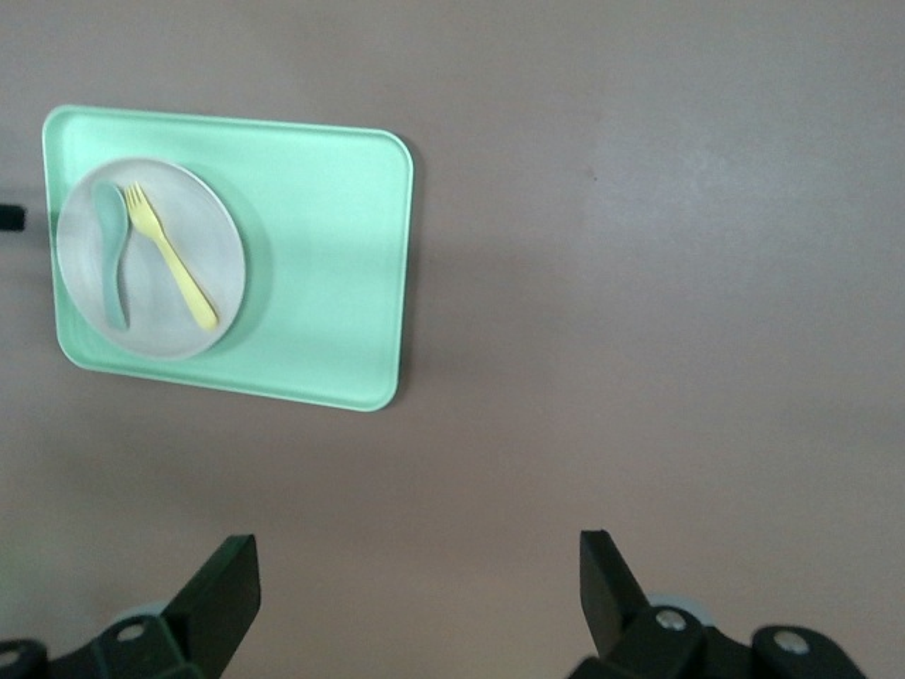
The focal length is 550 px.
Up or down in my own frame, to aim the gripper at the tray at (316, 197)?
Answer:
up
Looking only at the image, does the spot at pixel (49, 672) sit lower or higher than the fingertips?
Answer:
lower
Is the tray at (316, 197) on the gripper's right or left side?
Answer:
left
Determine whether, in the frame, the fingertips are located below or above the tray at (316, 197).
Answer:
below
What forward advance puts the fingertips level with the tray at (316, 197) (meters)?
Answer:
0.37
